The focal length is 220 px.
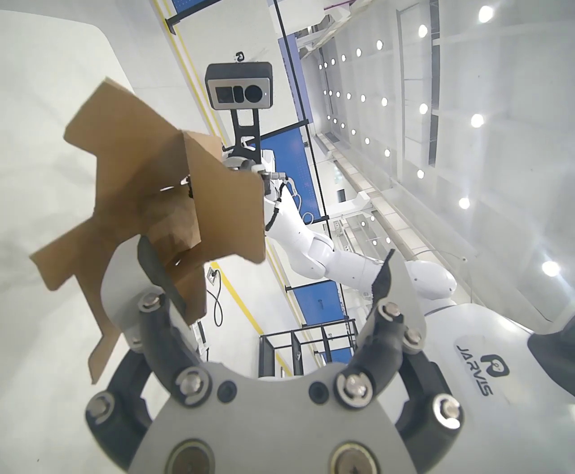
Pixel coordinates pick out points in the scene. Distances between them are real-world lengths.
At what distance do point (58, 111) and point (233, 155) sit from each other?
0.274 m

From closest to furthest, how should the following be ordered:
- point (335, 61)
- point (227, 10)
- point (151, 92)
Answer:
point (151, 92)
point (227, 10)
point (335, 61)

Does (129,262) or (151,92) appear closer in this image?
(129,262)

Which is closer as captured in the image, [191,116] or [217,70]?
[217,70]

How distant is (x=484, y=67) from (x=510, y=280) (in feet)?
11.169

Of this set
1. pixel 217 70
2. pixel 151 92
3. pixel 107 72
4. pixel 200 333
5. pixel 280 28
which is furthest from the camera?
pixel 280 28

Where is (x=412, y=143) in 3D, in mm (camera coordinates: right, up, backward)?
(3080, 2183, -4662)

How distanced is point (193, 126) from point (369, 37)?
17.032 feet

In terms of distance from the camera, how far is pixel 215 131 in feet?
9.212

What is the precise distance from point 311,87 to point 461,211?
5221 millimetres

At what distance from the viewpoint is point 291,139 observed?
283.0 cm

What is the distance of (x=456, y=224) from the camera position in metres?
4.223

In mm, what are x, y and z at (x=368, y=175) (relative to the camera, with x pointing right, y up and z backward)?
(2765, 1948, -6302)

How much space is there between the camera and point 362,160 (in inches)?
253.82

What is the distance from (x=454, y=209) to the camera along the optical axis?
4.180 metres

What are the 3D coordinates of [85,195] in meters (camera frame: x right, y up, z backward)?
(-0.287, 0.068, -0.311)

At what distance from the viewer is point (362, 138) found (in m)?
6.264

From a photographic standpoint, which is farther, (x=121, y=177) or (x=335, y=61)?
(x=335, y=61)

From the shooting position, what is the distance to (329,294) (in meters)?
4.377

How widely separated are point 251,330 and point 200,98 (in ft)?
9.143

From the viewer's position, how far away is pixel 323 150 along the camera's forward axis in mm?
6587

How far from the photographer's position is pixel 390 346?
65 millimetres

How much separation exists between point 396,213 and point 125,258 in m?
6.609
